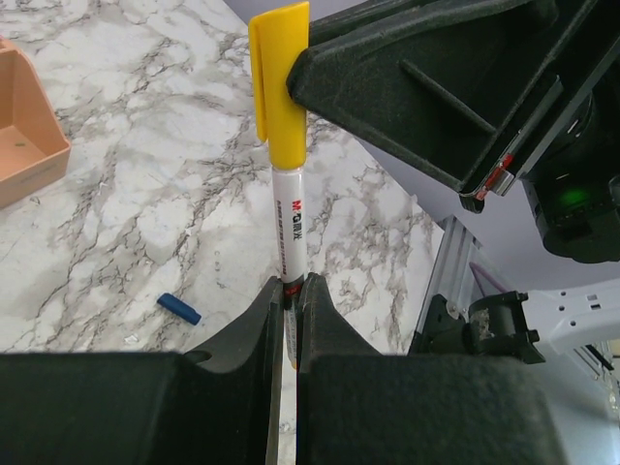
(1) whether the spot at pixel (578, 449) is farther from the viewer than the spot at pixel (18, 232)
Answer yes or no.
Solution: yes
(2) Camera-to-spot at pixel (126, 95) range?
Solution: Depth: 0.424 m.
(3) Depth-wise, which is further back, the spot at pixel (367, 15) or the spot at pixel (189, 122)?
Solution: The spot at pixel (189, 122), I'd say.
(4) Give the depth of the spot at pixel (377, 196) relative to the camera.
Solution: It's 0.629 m away.
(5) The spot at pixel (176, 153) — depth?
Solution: Somewhere near 0.429 m.
